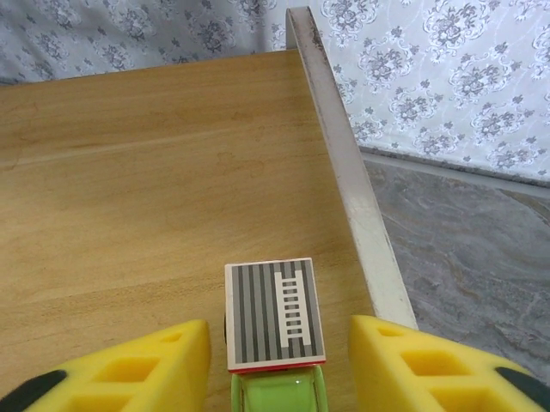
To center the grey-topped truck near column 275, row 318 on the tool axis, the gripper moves 0.1 cm left and 0.5 cm up.
